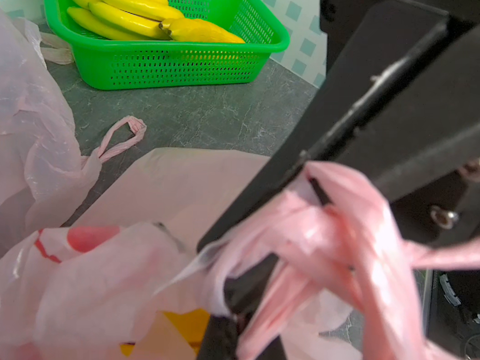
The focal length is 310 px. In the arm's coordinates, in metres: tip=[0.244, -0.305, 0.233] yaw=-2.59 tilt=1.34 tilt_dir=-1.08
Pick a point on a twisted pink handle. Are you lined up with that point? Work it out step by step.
Twisted pink handle: at (334, 242)
Going straight down, the gripper lands at: (241, 320)
Offset right in the image: about 0.006 m
Offset up in the image: about -0.005 m, after correcting for the viewing angle (in raw pixels, the point is above the landing spot)
Image right, in the arm's axes = (cos(yaw), sin(yaw)) = (cos(-2.59), sin(-2.59)) = (-0.852, -0.524)
Image up, in the arm's axes = (-sin(yaw), cos(yaw)) = (0.524, -0.852)
Move = offset right * image right + offset up * image up = 0.006 * (-0.852, -0.524) + (-0.005) * (0.524, -0.852) = (-0.008, 0.001) m
New position = tip + move = (0.244, -0.305) + (-0.008, 0.001) = (0.236, -0.304) m
Length of the move = sqrt((-0.008)^2 + 0.001^2) = 0.008 m
Lined up (within 0.02 m)? 0.008 < 0.02, so yes
